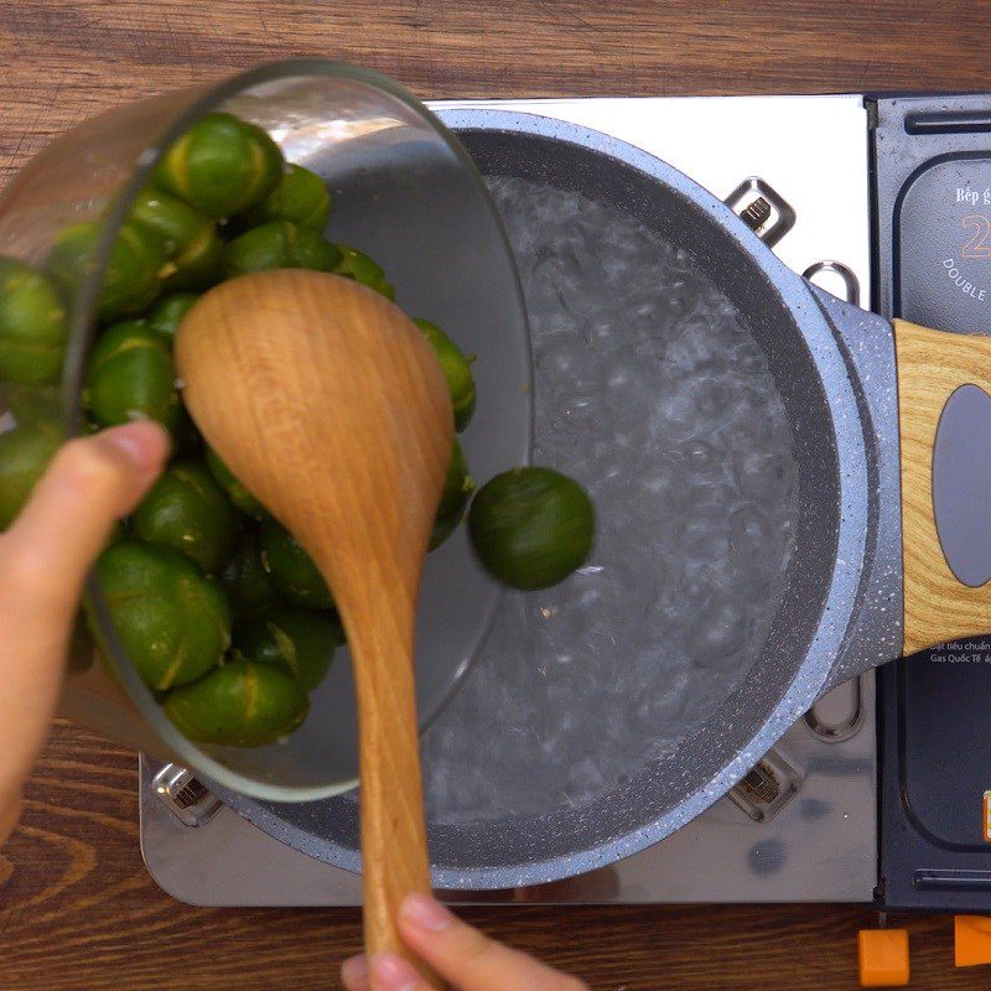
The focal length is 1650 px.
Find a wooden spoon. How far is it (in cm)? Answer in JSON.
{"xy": [344, 503], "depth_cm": 41.7}
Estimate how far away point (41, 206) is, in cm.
42.5
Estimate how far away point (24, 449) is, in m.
0.396
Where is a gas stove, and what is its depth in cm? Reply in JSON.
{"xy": [821, 752], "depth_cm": 56.4}
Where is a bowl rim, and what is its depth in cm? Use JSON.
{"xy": [86, 342], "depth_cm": 37.1}
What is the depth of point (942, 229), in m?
0.569
